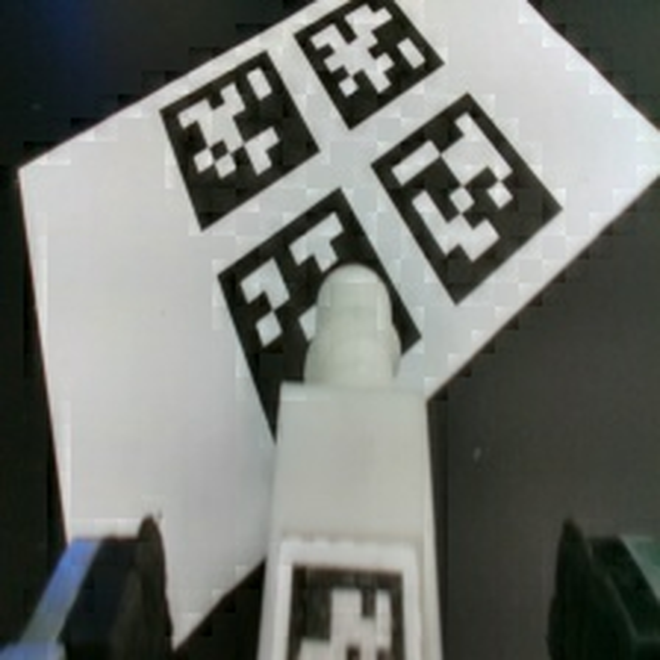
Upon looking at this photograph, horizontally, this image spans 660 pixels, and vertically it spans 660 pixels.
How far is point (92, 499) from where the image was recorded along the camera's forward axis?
0.12 metres

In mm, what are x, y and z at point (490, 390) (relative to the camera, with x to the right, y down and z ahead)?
(44, 10, 131)

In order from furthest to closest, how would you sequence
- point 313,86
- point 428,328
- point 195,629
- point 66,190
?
1. point 313,86
2. point 66,190
3. point 428,328
4. point 195,629

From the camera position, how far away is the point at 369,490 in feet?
0.28

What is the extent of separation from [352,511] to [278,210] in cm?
9.0

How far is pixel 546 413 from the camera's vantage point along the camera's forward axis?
12.8 centimetres

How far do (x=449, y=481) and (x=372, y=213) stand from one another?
62 mm

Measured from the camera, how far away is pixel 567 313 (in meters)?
0.14

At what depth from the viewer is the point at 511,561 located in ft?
0.37

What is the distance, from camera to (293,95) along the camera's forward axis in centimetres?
18.8

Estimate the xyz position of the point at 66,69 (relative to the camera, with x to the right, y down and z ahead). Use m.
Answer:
(-0.116, -0.062, 0.201)

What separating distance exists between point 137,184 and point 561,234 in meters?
0.15

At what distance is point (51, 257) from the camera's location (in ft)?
0.51

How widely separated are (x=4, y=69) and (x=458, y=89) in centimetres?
19.5

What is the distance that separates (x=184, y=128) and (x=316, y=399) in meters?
0.12

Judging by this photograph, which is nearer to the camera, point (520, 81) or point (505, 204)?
point (505, 204)

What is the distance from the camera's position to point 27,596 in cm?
11.2

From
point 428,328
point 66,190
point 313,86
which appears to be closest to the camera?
point 428,328

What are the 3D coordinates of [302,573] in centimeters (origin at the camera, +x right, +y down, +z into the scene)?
(-0.6, 2.4, 8.2)

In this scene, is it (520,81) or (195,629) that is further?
(520,81)

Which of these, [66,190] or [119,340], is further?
[66,190]

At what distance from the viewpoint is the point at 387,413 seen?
0.302 feet

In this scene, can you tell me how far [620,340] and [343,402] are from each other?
93 millimetres
